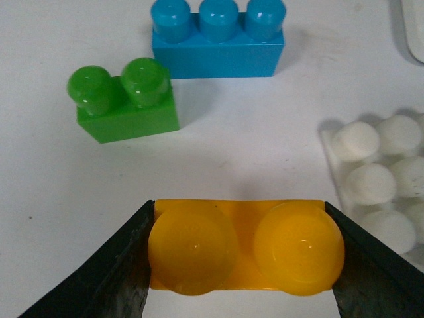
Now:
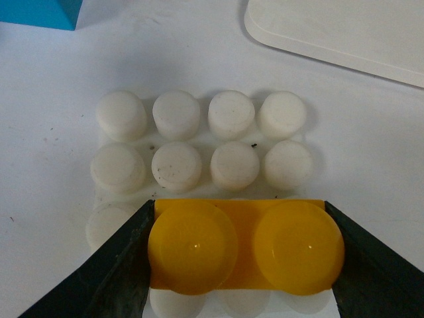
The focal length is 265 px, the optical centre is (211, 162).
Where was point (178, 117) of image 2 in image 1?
[409, 139]
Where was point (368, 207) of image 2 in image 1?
out of view
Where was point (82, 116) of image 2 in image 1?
[306, 146]
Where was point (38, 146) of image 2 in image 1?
[282, 175]
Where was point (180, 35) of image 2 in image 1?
[355, 67]
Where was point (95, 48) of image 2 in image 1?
[294, 88]
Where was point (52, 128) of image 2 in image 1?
[287, 160]
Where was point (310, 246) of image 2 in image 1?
moved
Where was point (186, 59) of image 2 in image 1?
[368, 88]
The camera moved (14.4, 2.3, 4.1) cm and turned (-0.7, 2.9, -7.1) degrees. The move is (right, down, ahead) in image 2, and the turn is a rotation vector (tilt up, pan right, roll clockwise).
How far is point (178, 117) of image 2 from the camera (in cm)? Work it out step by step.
Match in image 1: (409, 139)
Lens distortion: small
Corrected for the turn = (409, 139) rotated by (0.7, -2.9, 7.1) degrees = (390, 160)
Shift in x = 390 - 178 = 212 px
Pixels from centre = 390 - 211 = 179 px
Depth = (focal length · move right - pixels from centre · move ahead) / shift = (265 · 14.4 - 179 · 4.1) / 212 = (3816 - 733.9) / 212 = 3082.1 / 212 = 14.5 cm
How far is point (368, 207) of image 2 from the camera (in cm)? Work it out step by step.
Match in image 1: out of view, so can't triangulate
Estimated depth ≈ 16.5 cm
